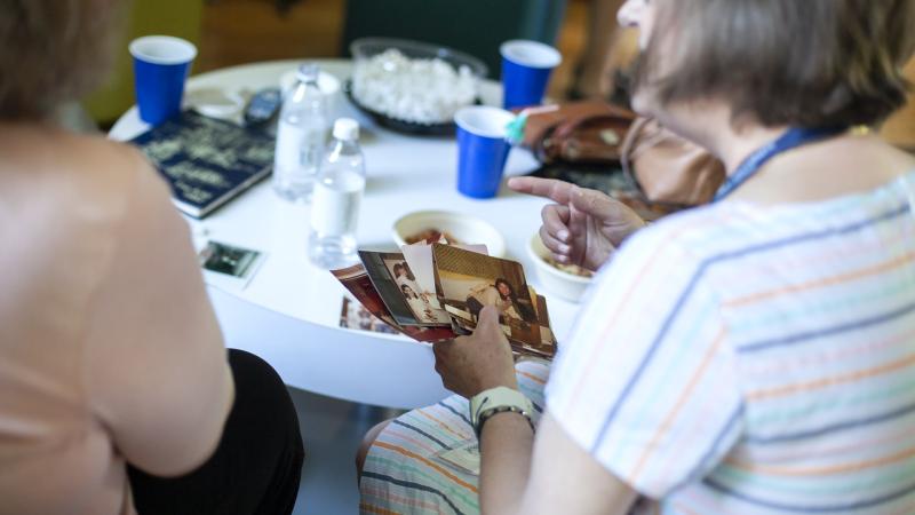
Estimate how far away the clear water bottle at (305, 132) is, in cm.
149.0
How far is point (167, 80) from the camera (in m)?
1.618
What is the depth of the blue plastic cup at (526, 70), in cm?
190.2
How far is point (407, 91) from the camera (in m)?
1.771
